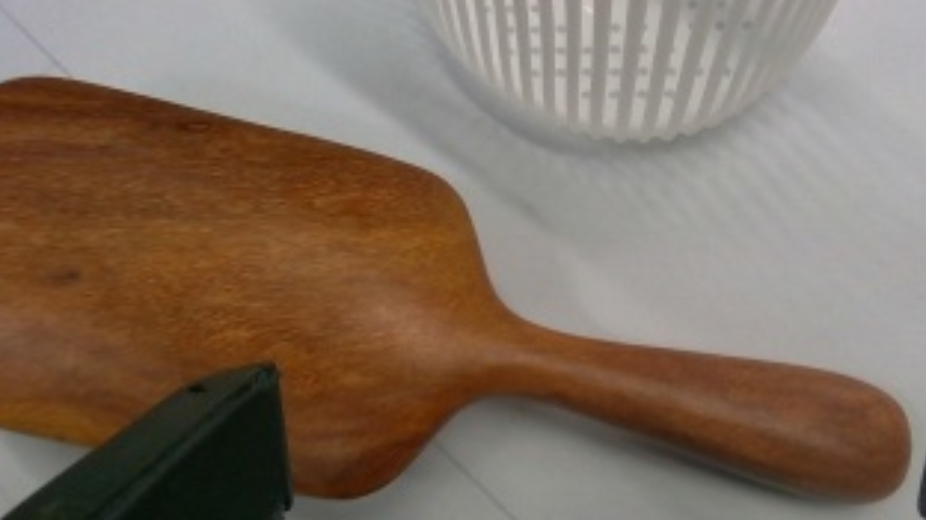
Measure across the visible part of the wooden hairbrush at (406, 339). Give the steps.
Real span ≈ 7.4 cm
Edge pixels: (374, 488), (441, 180)
Apparent span = √((441 − 374)² + (488 − 180)²) = 315 px
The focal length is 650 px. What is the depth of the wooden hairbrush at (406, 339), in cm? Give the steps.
Depth = focal length × real span / apparent span = 650 × 7.4 / 315 = 15.3 cm
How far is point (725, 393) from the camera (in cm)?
15.0
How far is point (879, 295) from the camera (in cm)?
17.5
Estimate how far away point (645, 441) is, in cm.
16.9
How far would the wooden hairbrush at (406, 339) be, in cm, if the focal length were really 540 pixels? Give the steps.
Depth = focal length × real span / apparent span = 540 × 7.4 / 315 = 12.7 cm
